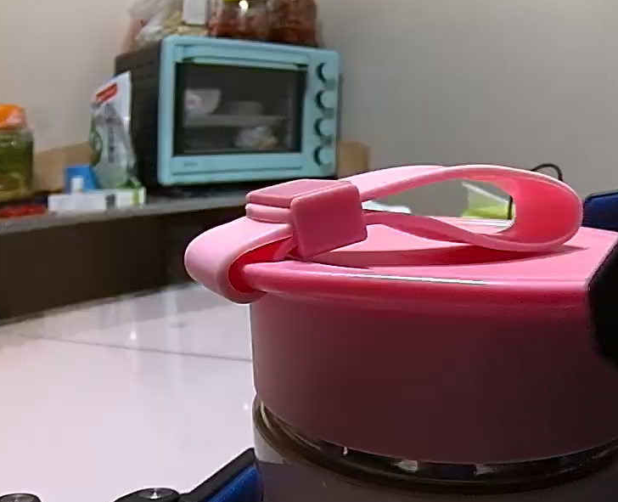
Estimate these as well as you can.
what is distance of the point at (x=311, y=131) to the camera
(in inches) Tell me briefly.
53.4 in, roughly.
Say whether the point at (x=165, y=125) sits closer to the lens than the point at (x=10, y=386) does.
nope
Which one's nearer, the point at (x=599, y=147) or the point at (x=569, y=405)? Tell me briefly.
Closer: the point at (x=569, y=405)
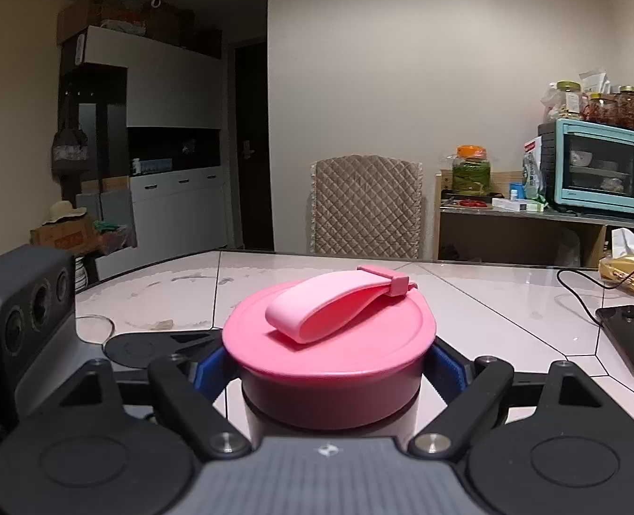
what is distance of the point at (x=164, y=154) to the camera
(in inches) Tell me briefly.
101.2 in, roughly.
Say whether the point at (x=270, y=79) sits closer to the lens than the point at (x=265, y=196) does.
yep
Which one's nearer, the point at (x=198, y=89) or the point at (x=141, y=107)? Tell me briefly.
Closer: the point at (x=141, y=107)
